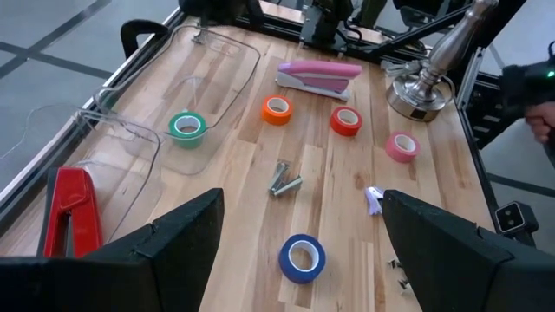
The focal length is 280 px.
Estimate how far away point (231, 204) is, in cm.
43.5
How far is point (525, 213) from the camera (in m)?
0.449
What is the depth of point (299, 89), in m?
0.631
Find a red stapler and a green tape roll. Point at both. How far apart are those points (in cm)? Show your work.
Red stapler: pixel (72, 232), depth ≈ 32.3 cm
Green tape roll: pixel (189, 120), depth ≈ 48.2 cm
Offset in the image plane ≈ 17.4 cm
Depth offset = 48.2 − 32.3 = 15.9 cm
Distance = √(offset in the image plane² + depth offset²) = √(17.4² + 15.9²) = 23.6 cm
